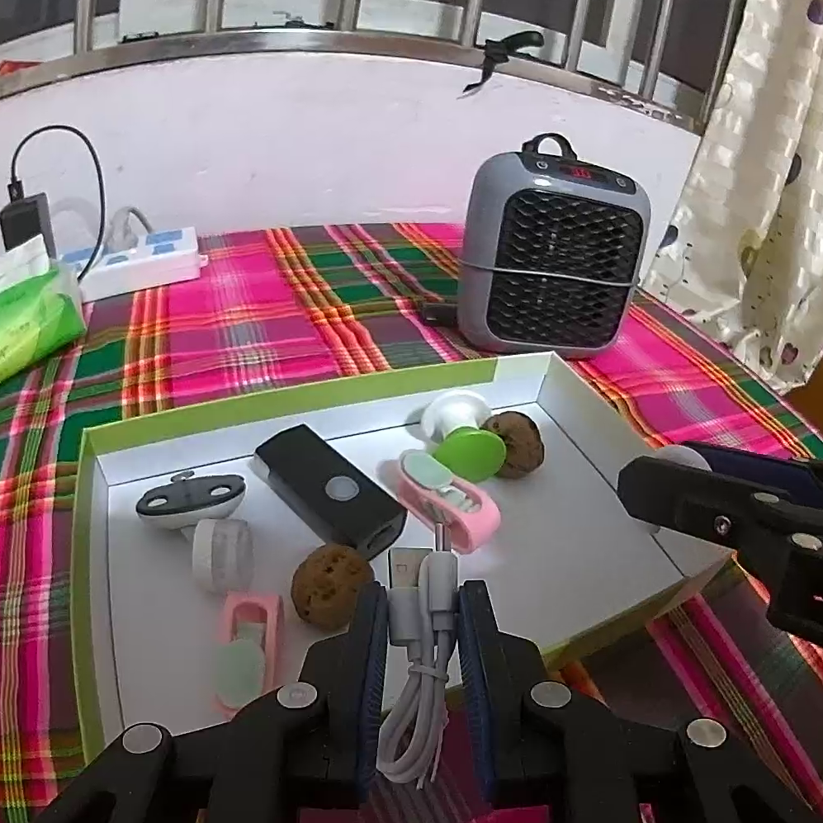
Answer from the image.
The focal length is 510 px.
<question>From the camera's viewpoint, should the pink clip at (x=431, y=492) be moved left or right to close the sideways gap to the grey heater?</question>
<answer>Right.</answer>
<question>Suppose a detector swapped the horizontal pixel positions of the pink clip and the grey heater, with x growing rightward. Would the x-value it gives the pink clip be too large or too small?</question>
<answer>Too large.</answer>
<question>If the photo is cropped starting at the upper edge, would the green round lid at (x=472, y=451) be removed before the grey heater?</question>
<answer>No.</answer>
